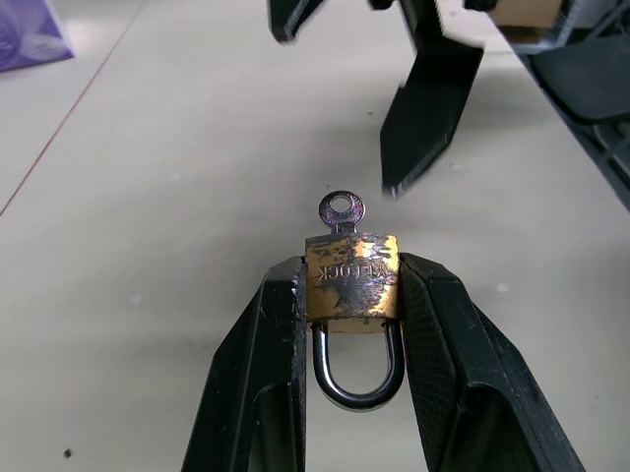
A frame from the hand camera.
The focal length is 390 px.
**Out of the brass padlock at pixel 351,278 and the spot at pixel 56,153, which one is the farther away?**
Comparing the spot at pixel 56,153 and the brass padlock at pixel 351,278, the more distant object is the spot at pixel 56,153.

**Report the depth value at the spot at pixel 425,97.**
The distance from the camera to the spot at pixel 425,97 is 14.1cm.

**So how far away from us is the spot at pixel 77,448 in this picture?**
Seen from the camera, the spot at pixel 77,448 lies at a depth of 14.7cm.

